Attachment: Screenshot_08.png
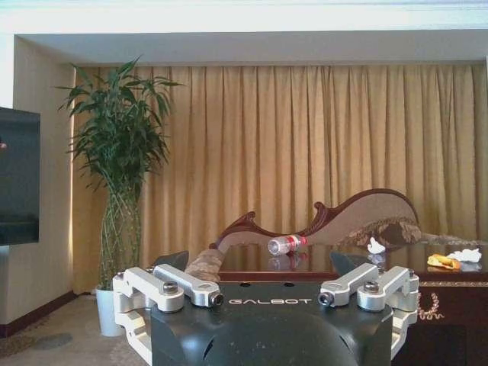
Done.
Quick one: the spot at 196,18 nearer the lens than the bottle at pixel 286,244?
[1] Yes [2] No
[2] No

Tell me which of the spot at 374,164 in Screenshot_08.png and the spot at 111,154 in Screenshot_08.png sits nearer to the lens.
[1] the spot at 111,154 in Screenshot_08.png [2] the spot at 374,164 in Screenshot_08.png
[1] the spot at 111,154 in Screenshot_08.png

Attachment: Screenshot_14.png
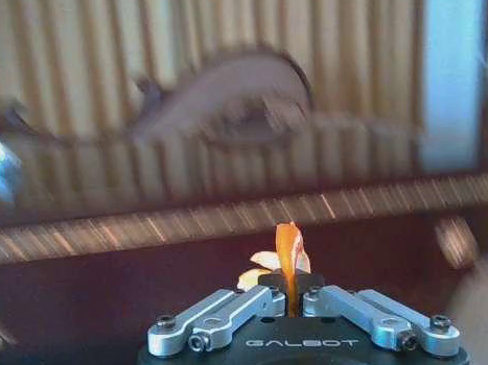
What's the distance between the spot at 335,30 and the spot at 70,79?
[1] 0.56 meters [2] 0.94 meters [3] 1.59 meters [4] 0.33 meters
[3] 1.59 meters

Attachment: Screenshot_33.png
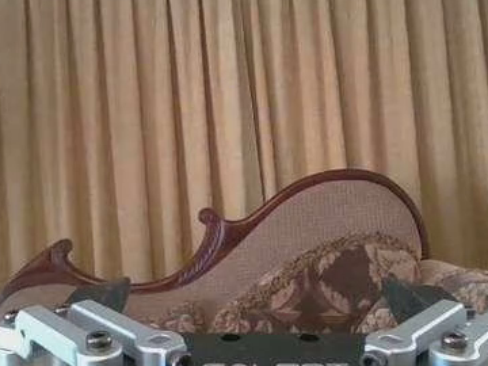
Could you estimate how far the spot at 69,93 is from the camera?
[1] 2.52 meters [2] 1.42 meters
[1] 2.52 meters

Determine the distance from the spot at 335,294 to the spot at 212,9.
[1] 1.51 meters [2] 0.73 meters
[1] 1.51 meters

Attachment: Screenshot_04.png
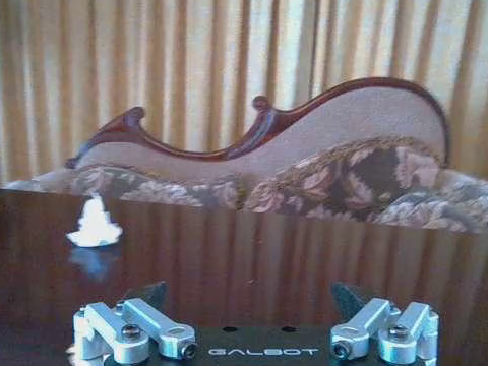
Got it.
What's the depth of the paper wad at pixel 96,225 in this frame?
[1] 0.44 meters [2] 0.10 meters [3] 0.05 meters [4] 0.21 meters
[1] 0.44 meters

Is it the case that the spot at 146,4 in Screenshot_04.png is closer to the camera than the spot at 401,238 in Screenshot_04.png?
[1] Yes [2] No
[2] No

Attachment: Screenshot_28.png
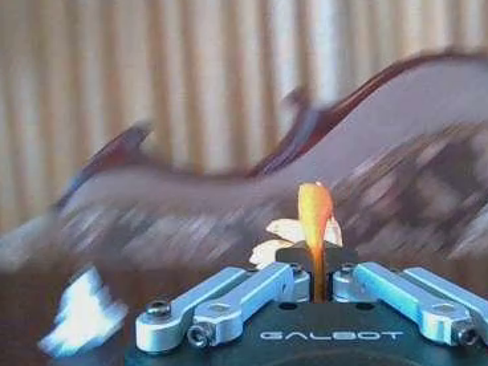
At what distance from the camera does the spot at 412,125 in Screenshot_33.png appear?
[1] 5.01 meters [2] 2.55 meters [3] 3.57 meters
[2] 2.55 meters

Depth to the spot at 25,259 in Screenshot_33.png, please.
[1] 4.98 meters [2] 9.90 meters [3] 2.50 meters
[3] 2.50 meters

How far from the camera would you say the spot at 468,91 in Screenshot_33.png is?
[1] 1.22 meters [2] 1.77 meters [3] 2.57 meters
[3] 2.57 meters

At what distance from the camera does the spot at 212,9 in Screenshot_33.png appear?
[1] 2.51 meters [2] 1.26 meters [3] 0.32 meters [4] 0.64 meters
[1] 2.51 meters

